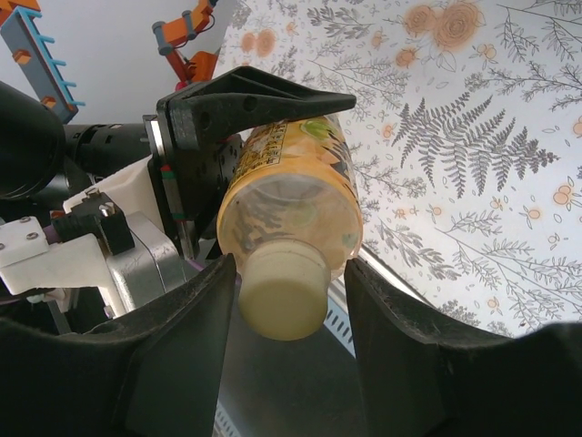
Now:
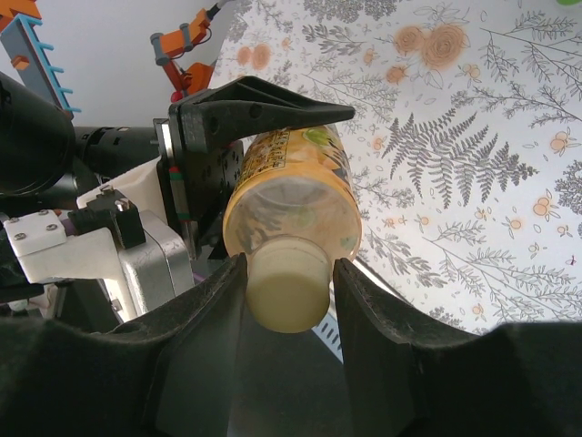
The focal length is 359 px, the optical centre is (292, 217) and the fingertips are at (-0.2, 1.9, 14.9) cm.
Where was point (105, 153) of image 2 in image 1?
[98, 152]
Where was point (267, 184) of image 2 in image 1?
[262, 181]
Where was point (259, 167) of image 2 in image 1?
[253, 163]
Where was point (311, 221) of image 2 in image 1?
[312, 216]
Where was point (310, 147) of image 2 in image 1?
[308, 140]
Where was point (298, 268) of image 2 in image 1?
[292, 273]
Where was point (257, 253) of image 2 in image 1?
[251, 256]
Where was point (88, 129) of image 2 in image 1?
[80, 127]
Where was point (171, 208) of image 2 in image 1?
[165, 207]
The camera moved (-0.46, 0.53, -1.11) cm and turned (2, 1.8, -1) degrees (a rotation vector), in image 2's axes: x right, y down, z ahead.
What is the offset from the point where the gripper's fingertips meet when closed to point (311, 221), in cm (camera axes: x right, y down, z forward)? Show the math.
Match in image 1: (312, 216)
Lens distortion: small
Corrected for the turn = (312, 216) rotated by (-2, -1.8, 1) degrees = (301, 229)
Parallax in x = 301 - 311 = -10 px
Pixels from centre = 301 - 292 = 9 px
Depth = (focal length * move right - pixels from centre * move ahead) / parallax = (359 * (-0.46) - 9 * (-1.11)) / (-10) = (-165.14 - (-9.99)) / (-10) = -155.15 / (-10) = 15.5 cm
Right of the camera = (x - centre x) * depth / focal length = (311 - 292) * 15.5 / 359 = 0.8 cm
Down from the camera = (y - centre y) * depth / focal length = (221 - 217) * 15.5 / 359 = 0.2 cm
From the fingertips = (right, down, depth) - fingertips = (0.8, 0.2, 15.5) - (-0.2, 1.9, 14.9) = (1.0, -1.7, 0.6) cm
Would closing now pinch that exact spot? no
